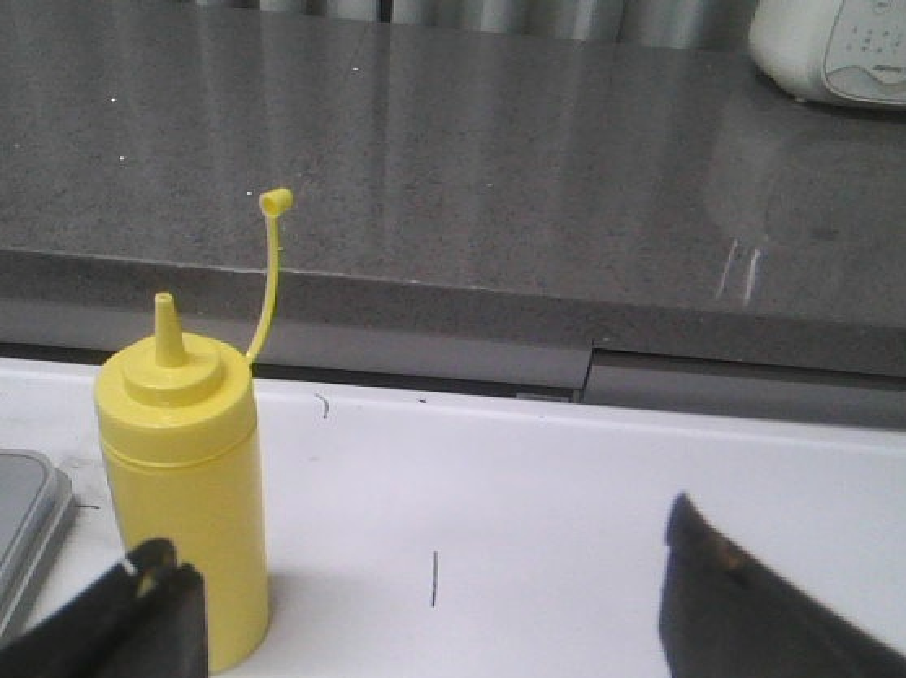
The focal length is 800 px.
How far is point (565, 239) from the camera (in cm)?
58.4
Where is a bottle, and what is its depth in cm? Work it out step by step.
Position in the image: (176, 407)
Endpoints: (99, 422), (255, 431)
Size in pixels = √((255 − 99)² + (431 − 422)²) = 156 px
Physical size ≈ 5.9 cm
Depth = focal length × physical size / size in pixels = 800 × 5.9 / 156 = 30.3 cm
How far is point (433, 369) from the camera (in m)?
0.574
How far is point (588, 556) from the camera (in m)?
0.470
